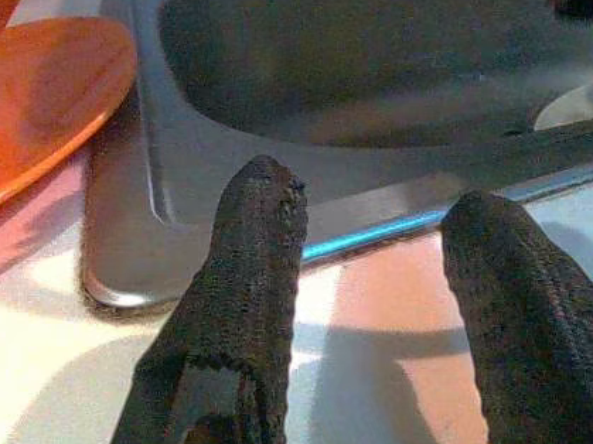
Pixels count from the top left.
Measure the surface at [139, 160] to the surface at [438, 347], straight line. Answer in centimetres.
=> about 12.1 centimetres
How far away does the surface at [582, 105] sit from the point where this was shot? Answer in centimetres.
=> about 50.3 centimetres
What distance separates the surface at [585, 204] from the camera? Answer in centimetres.
=> about 15.7 centimetres
Identify the one closer to the camera: the surface at [139, 160] or the surface at [186, 375].
=> the surface at [186, 375]
Give me the range from the camera to the surface at [27, 194]. Answer in centimetres.
=> about 19.3 centimetres
Let me know the depth of the surface at [438, 347]. Answer in centimetres.
=> about 12.4 centimetres
Give an estimate of the distance between the surface at [585, 204] and the surface at [582, 105]. Answer in centimetres.
=> about 40.4 centimetres
Along the viewing direction, how far away is the surface at [586, 300]? Answer in centimetres.
=> about 6.8 centimetres
